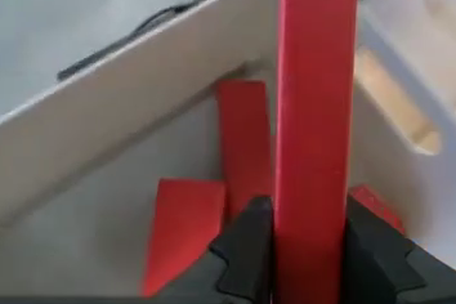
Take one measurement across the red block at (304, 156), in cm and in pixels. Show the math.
True size ≈ 1.4 cm
Endpoints: (276, 155), (347, 158)
Size in pixels = √((347 - 276)² + (158 - 155)²) = 71 px
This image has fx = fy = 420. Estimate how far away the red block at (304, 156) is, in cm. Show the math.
Depth = focal length · true size / size in pixels = 420 · 1.4 / 71 = 8.3 cm
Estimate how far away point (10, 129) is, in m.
0.134
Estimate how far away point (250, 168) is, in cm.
20.0
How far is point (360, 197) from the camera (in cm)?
20.7
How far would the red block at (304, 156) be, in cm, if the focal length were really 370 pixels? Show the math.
Depth = focal length · true size / size in pixels = 370 · 1.4 / 71 = 7.3 cm
